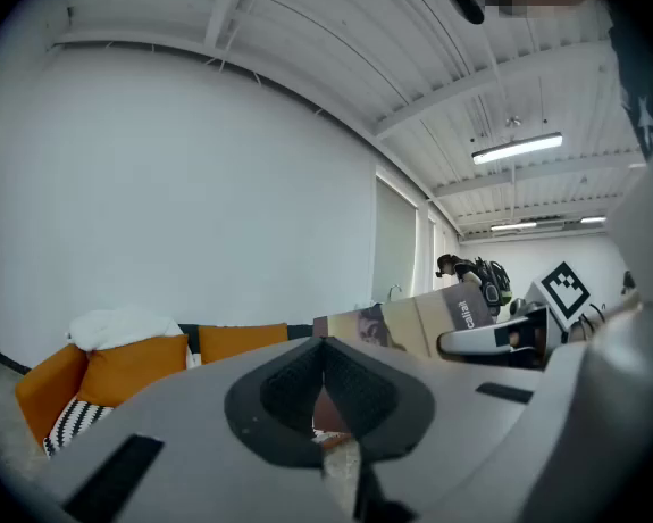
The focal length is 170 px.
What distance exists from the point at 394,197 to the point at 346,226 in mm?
1460

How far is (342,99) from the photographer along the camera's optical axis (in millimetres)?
1406

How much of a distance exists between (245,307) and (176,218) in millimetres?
701

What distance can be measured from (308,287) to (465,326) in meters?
1.215

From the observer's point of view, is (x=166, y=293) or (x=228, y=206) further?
(x=228, y=206)

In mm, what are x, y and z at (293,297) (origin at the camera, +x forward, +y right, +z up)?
(1254, -245, -270)

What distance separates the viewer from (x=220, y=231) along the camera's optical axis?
950 mm

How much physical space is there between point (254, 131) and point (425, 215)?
10.135ft

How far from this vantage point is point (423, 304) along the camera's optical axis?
0.211m

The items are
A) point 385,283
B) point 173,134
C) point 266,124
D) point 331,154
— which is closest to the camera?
point 173,134

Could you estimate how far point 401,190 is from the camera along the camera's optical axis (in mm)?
2558

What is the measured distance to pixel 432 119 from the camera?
148.0 centimetres

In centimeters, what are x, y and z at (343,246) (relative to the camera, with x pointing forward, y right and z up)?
(158.0, 15.9, 14.2)

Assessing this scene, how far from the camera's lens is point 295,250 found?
1.277m

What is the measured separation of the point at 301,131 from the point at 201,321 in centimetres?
171.8

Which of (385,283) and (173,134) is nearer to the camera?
(173,134)

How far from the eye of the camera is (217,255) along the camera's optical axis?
936 millimetres

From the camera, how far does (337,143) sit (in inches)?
63.10

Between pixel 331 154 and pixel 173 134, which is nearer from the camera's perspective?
pixel 173 134

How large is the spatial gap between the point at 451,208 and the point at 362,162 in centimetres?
294.0

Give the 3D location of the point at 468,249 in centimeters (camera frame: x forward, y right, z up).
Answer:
(448.3, 437.6, 32.9)

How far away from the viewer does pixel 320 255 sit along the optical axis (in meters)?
1.421

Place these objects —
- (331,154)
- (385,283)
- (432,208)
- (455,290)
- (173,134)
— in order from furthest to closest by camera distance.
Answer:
(432,208)
(385,283)
(331,154)
(173,134)
(455,290)
